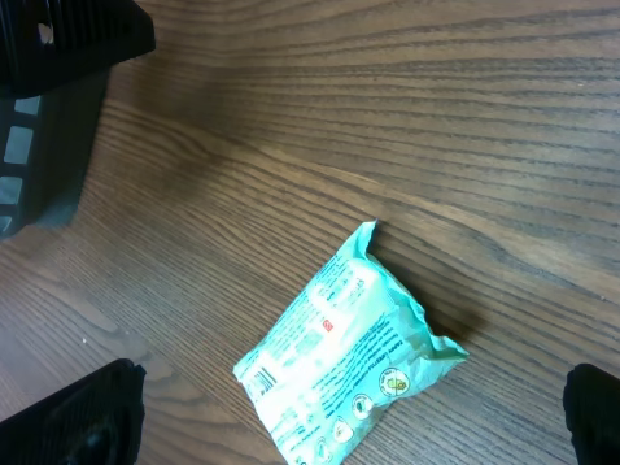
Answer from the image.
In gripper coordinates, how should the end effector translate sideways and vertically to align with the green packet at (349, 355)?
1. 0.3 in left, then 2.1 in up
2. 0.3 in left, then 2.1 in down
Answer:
2
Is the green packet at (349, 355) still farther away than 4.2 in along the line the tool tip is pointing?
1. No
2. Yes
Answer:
1
